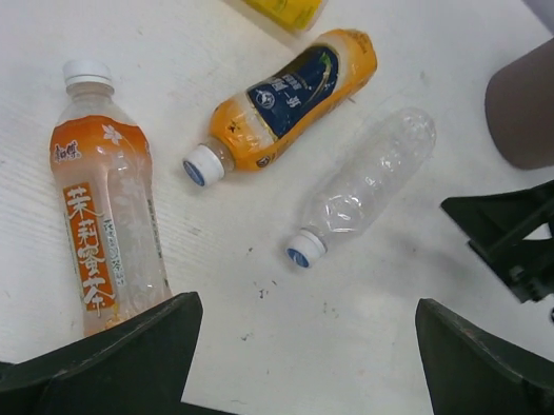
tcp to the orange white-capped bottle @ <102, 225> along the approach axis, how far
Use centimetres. Still 10.0 centimetres.
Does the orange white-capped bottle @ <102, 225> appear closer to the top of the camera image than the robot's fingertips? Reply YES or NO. YES.
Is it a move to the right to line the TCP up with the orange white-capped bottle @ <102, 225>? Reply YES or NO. NO.
